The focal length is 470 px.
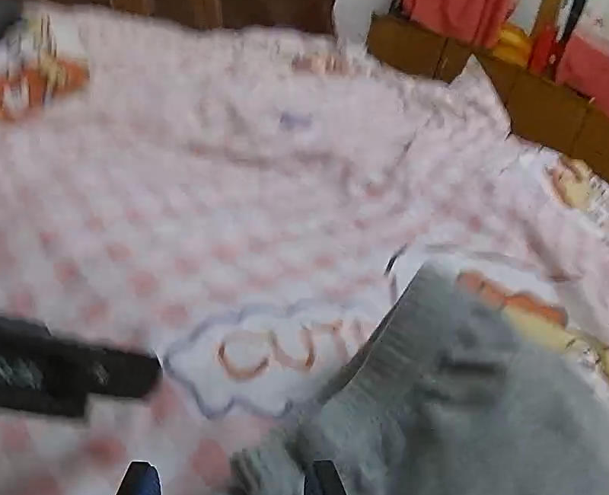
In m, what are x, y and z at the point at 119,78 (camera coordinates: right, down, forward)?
(-0.243, -0.248, 0.592)

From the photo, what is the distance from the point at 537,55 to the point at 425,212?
221.3 centimetres

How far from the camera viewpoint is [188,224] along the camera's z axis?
346 mm

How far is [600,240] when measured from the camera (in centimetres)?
62.6

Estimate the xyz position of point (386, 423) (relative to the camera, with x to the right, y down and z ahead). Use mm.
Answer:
(34, 69, 177)

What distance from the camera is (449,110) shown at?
105.1 cm

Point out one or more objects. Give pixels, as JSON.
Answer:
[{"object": "pants", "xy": [465, 445]}]

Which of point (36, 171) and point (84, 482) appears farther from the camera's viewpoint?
point (36, 171)

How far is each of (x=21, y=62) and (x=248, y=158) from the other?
12.40 inches

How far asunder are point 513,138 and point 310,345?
1.149 metres

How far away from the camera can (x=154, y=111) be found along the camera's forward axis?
21.34 inches

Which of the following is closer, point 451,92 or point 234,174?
point 234,174

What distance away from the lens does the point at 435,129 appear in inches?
33.20

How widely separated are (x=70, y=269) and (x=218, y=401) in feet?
0.426

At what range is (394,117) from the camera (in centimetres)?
82.7

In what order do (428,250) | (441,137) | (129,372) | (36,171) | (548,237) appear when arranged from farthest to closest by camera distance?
(441,137)
(548,237)
(428,250)
(36,171)
(129,372)

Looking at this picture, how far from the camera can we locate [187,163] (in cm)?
45.6

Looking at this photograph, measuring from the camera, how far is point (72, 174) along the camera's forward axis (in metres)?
0.337
